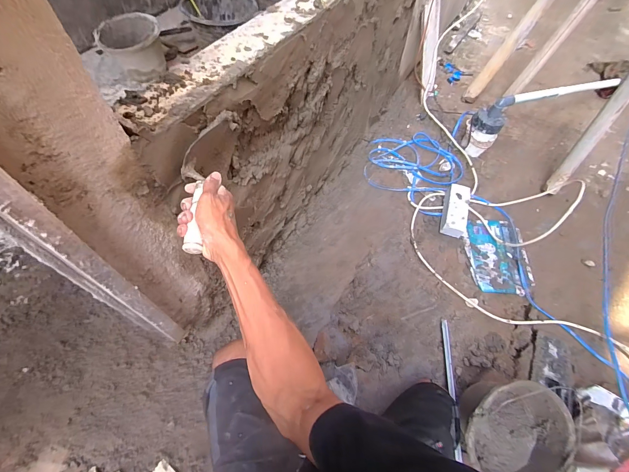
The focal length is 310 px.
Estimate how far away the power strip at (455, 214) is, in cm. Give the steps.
Edges: (459, 184), (452, 237)
True size ≈ 20.0 cm
Size in the image = √((459 - 452)² + (237 - 184)²) = 53 px
Depth = focal length × true size / size in the image = 310 × 20.0 / 53 = 117.0 cm
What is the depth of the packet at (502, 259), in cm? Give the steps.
Edges: (499, 220), (499, 293)
True size ≈ 26.2 cm
Size in the image = 293 - 220 = 73 px
Depth = focal length × true size / size in the image = 310 × 26.2 / 73 = 111.3 cm
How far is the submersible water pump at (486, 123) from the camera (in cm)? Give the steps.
Edges: (504, 97), (470, 157)
True size ≈ 29.0 cm
Size in the image = √((504 - 470)² + (157 - 97)²) = 69 px
Depth = focal length × true size / size in the image = 310 × 29.0 / 69 = 130.3 cm
